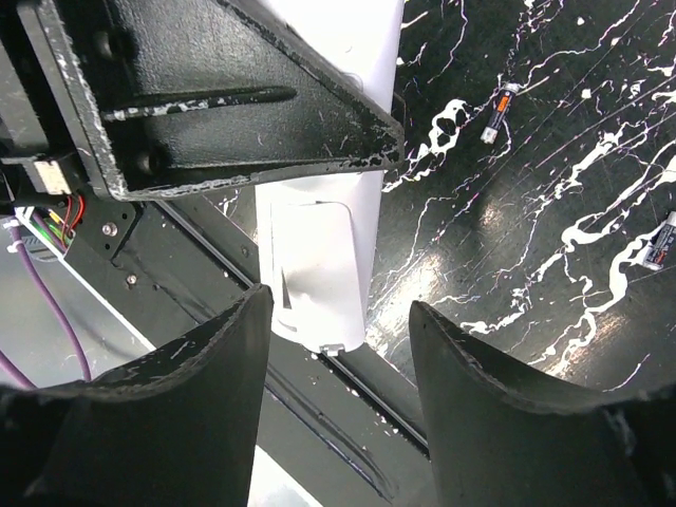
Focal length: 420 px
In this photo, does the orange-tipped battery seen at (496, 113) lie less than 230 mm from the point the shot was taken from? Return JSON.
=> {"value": false}
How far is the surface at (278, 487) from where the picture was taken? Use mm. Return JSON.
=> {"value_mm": 419}
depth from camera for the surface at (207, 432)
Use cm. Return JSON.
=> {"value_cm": 8.2}
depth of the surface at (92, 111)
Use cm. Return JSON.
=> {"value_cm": 10.1}
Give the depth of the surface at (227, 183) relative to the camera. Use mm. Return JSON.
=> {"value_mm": 116}
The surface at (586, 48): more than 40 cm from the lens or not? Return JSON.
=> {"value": false}
